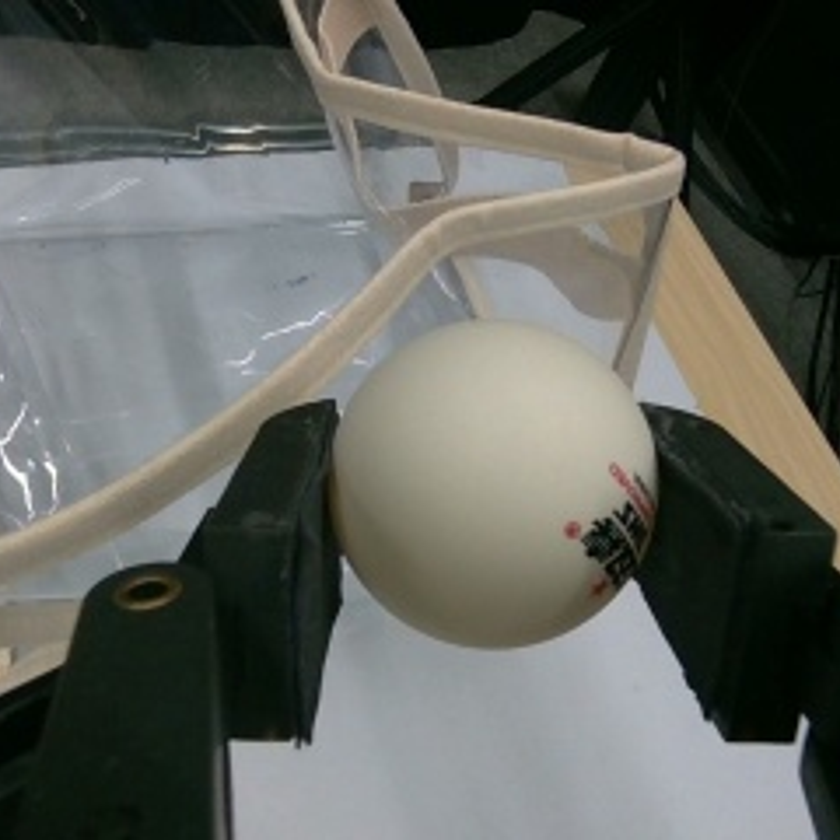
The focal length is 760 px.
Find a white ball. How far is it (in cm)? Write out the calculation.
Pixel: (491, 481)
Edge pixels: (334, 484), (656, 484)
Size in pixels = 656 − 334 = 322 px
True size ≈ 3.6 cm
Distance from the camera = focal length × true size / size in pixels = 760 × 3.6 / 322 = 8.5 cm
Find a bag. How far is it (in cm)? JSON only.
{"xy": [12, 306], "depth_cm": 33.8}
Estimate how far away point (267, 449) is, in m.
0.088
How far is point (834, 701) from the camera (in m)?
0.068
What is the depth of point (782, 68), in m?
1.297
